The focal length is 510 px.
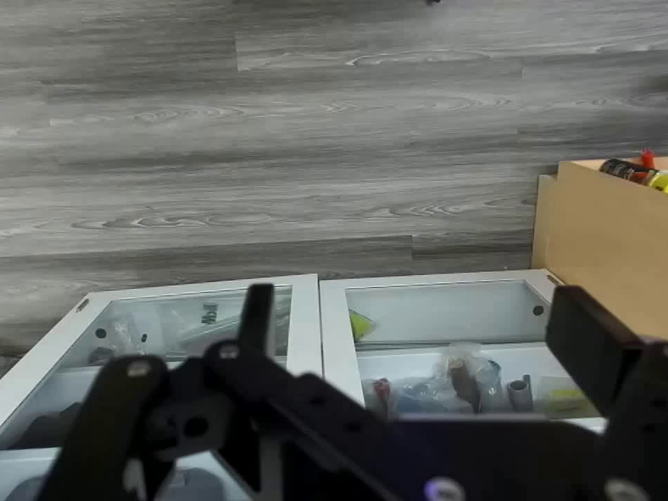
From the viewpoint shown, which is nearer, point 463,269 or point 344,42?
point 344,42

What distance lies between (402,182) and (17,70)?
1043 millimetres

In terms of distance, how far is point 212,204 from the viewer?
1.42 metres

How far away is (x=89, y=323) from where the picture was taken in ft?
3.93

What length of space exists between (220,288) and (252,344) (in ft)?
4.22

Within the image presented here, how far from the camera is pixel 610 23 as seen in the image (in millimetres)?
1319

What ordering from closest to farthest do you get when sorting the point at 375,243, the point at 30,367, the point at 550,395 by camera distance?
the point at 30,367 → the point at 550,395 → the point at 375,243

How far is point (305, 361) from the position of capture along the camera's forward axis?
0.96m

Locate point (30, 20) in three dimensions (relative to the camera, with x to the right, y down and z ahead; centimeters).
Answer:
(-75.1, -57.0, 124.4)

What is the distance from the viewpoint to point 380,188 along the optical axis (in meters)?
1.43

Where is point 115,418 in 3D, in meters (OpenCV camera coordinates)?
(-0.039, 0.030, 0.091)

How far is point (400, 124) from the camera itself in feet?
4.52

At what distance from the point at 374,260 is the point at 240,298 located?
1.340 ft

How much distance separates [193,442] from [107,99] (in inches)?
54.84

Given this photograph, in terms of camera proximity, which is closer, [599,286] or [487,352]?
[487,352]

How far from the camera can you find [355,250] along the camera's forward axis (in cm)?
148.5

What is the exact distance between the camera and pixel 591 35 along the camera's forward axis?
1.33 metres

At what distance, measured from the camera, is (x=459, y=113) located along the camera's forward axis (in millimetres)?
1377

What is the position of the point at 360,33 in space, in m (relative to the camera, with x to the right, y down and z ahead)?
(0.065, -0.551, 1.296)

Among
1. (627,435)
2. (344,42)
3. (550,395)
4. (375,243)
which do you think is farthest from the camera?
(375,243)

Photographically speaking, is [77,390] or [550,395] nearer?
[77,390]

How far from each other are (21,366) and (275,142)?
2.603ft

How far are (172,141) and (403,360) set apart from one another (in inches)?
32.49
